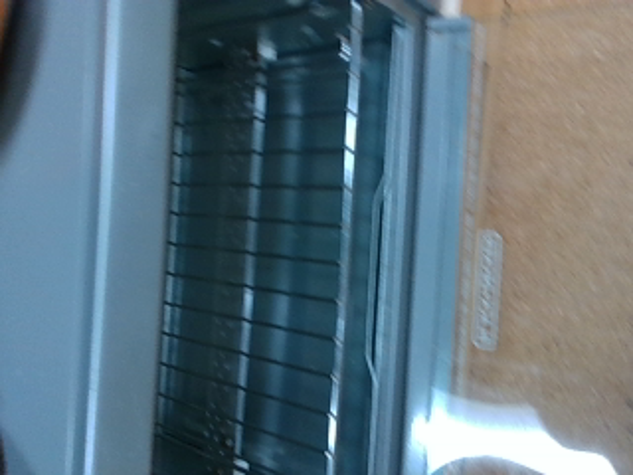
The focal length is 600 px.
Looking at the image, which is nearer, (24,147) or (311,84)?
(24,147)

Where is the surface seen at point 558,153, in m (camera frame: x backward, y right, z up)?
(-0.364, 0.139, 0.050)

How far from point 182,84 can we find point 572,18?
271mm

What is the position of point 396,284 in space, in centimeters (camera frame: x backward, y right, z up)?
(-33.1, 3.8, -2.6)

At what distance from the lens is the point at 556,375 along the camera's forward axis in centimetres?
35.8

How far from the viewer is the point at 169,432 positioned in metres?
0.446

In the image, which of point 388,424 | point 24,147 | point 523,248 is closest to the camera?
point 24,147

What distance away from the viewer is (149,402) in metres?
0.229

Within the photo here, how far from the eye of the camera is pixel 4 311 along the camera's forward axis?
0.255m

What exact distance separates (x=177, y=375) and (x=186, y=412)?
0.028 m

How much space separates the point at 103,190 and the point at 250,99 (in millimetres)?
207

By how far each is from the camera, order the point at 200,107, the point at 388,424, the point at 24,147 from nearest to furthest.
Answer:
the point at 24,147 < the point at 388,424 < the point at 200,107

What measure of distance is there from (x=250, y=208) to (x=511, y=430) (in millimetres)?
217

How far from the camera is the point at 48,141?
239 millimetres

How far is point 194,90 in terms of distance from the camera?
1.466ft

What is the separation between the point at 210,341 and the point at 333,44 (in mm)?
216

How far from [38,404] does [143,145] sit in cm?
10.9

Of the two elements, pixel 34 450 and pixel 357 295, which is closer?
pixel 34 450

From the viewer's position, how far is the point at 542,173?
0.369m

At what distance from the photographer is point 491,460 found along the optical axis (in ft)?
1.245

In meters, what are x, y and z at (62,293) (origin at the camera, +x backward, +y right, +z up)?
(-0.230, -0.100, -0.022)

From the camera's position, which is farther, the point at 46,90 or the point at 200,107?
the point at 200,107

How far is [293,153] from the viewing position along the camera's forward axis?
0.387 m
